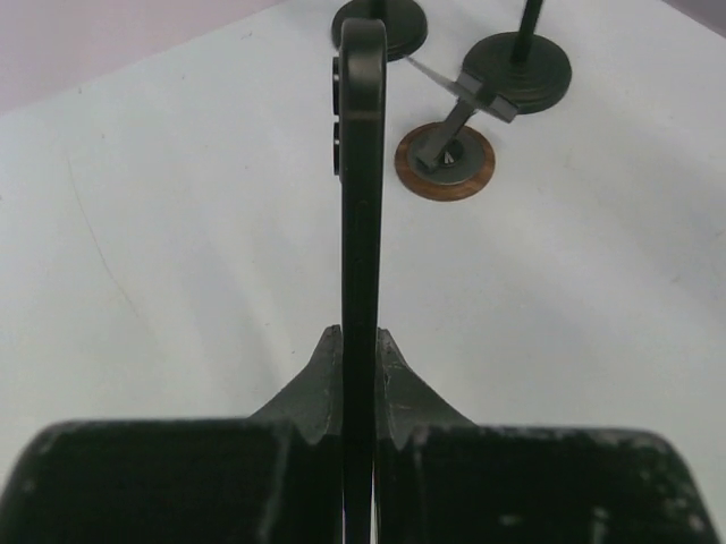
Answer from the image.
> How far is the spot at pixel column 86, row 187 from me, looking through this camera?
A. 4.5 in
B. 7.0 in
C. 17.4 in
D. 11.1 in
C. 17.4 in
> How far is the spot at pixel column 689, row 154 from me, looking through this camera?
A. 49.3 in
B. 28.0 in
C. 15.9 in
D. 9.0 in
C. 15.9 in
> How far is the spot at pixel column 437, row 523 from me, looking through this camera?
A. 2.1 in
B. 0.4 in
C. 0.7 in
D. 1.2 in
D. 1.2 in
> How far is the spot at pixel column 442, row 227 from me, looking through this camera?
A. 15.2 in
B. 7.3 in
A. 15.2 in
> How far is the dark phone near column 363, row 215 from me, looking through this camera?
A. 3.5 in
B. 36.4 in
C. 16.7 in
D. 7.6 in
A. 3.5 in
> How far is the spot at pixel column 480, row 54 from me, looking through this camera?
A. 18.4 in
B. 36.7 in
A. 18.4 in
